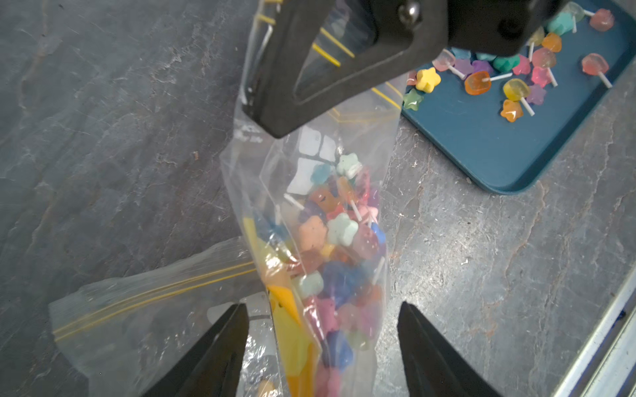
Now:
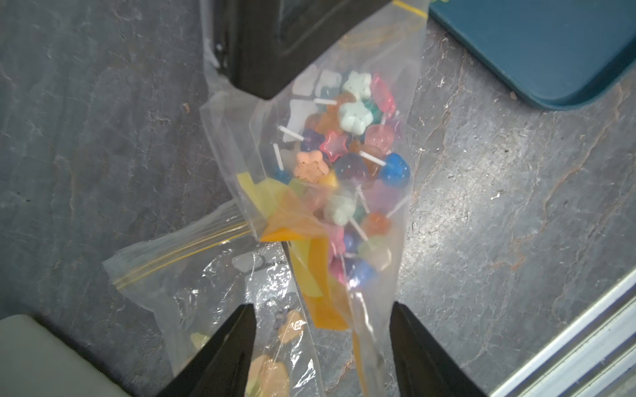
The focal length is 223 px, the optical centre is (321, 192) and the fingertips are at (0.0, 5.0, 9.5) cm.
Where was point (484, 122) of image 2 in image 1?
[449, 198]
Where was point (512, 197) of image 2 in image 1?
[478, 264]
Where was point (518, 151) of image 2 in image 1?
[478, 224]
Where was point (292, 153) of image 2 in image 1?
[293, 212]
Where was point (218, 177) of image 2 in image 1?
[211, 221]
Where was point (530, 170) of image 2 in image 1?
[489, 241]
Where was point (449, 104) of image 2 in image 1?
[421, 180]
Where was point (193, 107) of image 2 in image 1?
[202, 155]
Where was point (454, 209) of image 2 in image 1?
[431, 271]
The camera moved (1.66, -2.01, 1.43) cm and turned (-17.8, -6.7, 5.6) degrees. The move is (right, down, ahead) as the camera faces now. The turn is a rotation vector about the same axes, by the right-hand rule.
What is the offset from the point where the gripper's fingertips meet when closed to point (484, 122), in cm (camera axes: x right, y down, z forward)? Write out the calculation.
In image 1: (449, 198)
Lens distortion: small, but non-square pixels can throw off triangulation
Depth ~ 17.7 cm
Right of the camera ~ 13.0 cm
Down from the camera ~ -5.2 cm
From the fingertips = (right, down, depth) - fingertips = (13.0, -5.2, 17.7) - (0.0, 5.0, 9.5) = (13.0, -10.2, 8.2) cm
Would the fingertips close on that exact spot? no
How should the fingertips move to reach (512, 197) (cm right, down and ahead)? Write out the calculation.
In image 1: (478, 264)
Lens distortion: small, but non-square pixels can throw off triangulation
Depth ~ 18.1 cm
Right of the camera = (x - centre x) * depth / focal length = (512 - 321) * 18.1 / 223 = 15.5 cm
Down from the camera = (y - centre y) * depth / focal length = (197 - 192) * 18.1 / 223 = 0.4 cm
From the fingertips = (right, down, depth) - fingertips = (15.5, 0.4, 18.1) - (0.0, 5.0, 9.5) = (15.5, -4.6, 8.6) cm
Would the fingertips close on that exact spot? no
